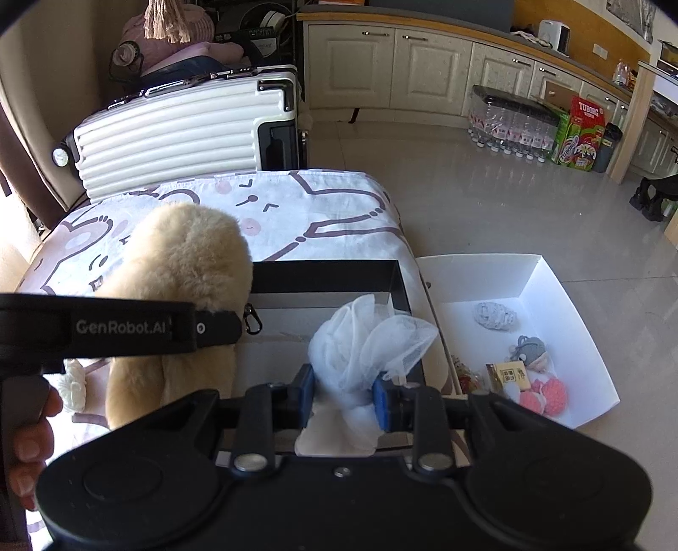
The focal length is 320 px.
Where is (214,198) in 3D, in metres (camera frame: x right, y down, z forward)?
(-0.195, -0.143, 0.416)

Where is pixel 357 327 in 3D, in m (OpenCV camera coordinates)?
(0.004, 0.012, 0.123)

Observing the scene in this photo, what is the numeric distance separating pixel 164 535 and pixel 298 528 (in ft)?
0.072

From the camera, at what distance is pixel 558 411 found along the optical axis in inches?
14.98

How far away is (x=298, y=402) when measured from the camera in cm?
9.6

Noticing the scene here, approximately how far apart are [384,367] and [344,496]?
0.242 feet

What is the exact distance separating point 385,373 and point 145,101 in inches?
21.70

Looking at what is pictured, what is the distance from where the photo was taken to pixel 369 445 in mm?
121

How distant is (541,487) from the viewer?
0.138 ft

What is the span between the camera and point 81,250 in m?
0.374

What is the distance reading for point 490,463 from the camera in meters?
0.052

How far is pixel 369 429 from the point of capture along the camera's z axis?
0.395 feet

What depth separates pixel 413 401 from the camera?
94mm

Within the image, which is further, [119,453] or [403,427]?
[403,427]

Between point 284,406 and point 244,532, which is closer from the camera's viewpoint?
point 244,532

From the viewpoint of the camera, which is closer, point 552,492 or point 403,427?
point 552,492
